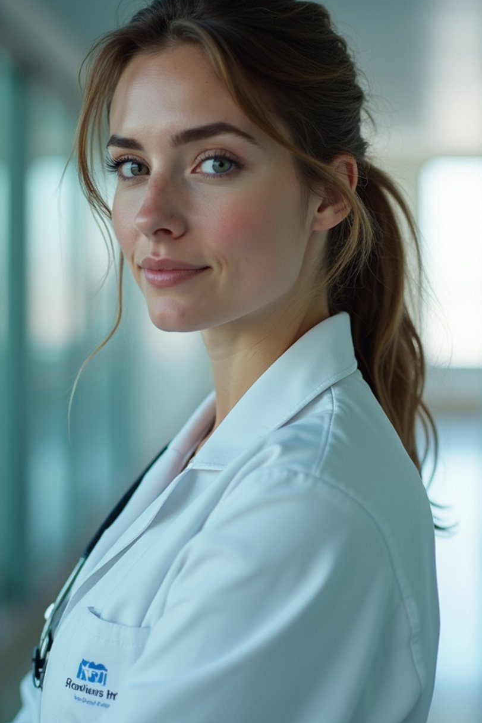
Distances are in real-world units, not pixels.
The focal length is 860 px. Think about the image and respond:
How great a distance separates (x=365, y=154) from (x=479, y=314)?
1045cm

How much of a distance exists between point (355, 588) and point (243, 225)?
51 cm

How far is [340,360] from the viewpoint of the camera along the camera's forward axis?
118 cm

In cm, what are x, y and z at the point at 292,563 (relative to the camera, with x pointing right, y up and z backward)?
(5, -20, -83)

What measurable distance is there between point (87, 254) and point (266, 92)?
4963 millimetres

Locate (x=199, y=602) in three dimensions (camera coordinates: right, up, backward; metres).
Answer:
(-0.04, -0.24, -0.84)

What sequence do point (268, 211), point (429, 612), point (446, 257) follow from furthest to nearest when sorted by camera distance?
1. point (446, 257)
2. point (268, 211)
3. point (429, 612)

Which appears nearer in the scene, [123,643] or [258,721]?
[258,721]

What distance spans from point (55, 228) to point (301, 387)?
13.9 ft

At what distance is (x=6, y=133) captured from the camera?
14.0 feet

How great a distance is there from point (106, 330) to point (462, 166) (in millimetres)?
6445

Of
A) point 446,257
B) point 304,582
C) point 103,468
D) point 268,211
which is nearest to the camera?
point 304,582

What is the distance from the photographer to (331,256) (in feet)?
4.57

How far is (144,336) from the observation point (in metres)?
7.52

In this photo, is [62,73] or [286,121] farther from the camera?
[62,73]

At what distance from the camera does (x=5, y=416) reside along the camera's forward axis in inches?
172

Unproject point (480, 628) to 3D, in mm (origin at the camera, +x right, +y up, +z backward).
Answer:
(1158, -1289, -4165)

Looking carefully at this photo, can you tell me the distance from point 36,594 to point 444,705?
220 centimetres

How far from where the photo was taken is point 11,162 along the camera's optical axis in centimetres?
430

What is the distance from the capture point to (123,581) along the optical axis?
1060 millimetres

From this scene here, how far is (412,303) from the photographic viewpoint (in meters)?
1.62

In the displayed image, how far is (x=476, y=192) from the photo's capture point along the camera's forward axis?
11353 millimetres

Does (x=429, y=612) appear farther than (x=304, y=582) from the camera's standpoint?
Yes
